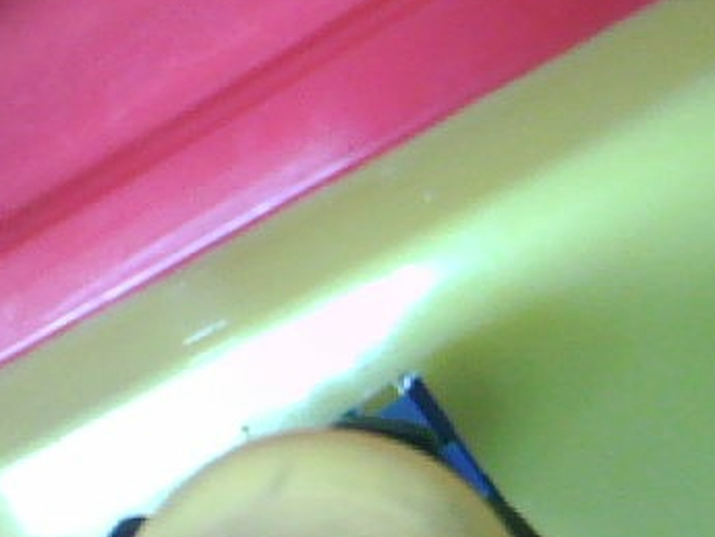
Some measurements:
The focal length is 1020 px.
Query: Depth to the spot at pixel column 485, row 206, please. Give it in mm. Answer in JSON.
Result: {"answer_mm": 158}
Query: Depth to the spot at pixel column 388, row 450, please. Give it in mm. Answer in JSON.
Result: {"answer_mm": 90}
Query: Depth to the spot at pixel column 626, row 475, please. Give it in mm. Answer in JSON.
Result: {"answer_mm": 158}
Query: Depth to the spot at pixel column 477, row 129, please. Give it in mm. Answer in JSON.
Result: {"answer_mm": 142}
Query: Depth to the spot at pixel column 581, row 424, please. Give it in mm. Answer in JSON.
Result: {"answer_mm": 158}
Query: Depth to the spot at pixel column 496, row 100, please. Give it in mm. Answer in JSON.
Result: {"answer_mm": 129}
